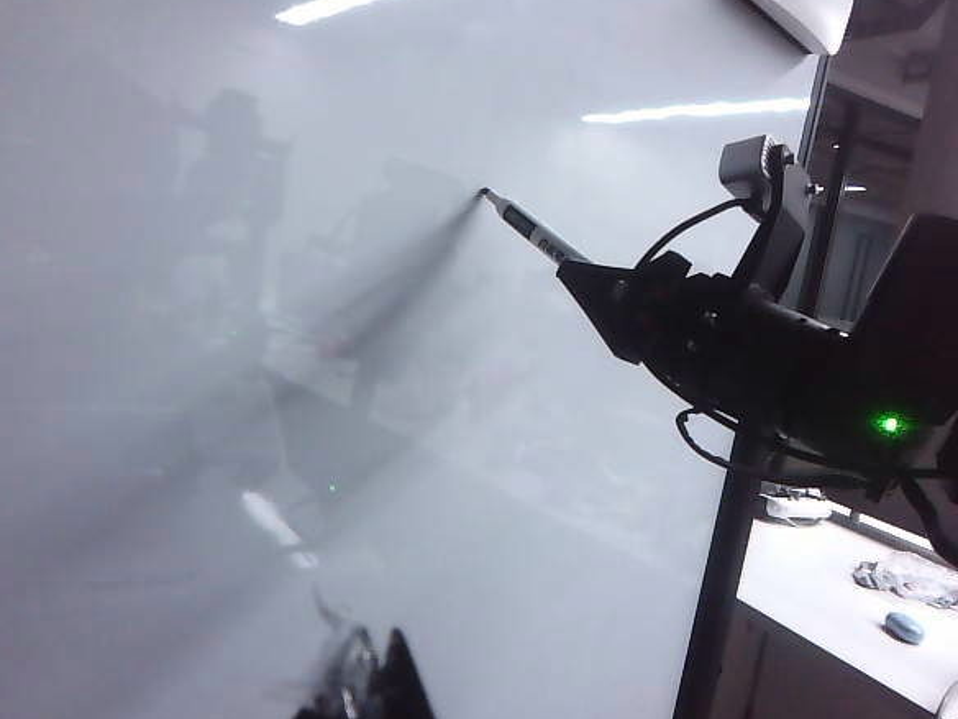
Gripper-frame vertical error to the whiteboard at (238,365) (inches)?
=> 4.7 inches down
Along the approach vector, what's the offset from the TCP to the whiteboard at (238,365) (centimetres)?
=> 28.9 centimetres
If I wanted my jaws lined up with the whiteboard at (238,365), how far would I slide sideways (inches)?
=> 4.2 inches to the left
